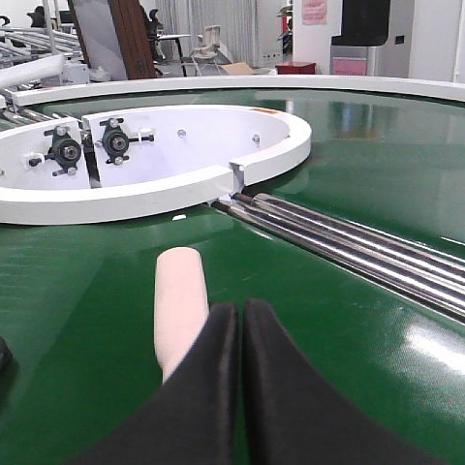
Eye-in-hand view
> If the green conveyor at x=71, y=280 is going to bump into the broom at x=178, y=294 by moving sideways, it has to move which way in the picture, right or left?
A) left B) right
B) right
> To correct an aim that landed on the green conveyor at x=71, y=280 when the broom at x=178, y=294 was the target, which way in the image should it move, right or left?
A) right B) left
A) right
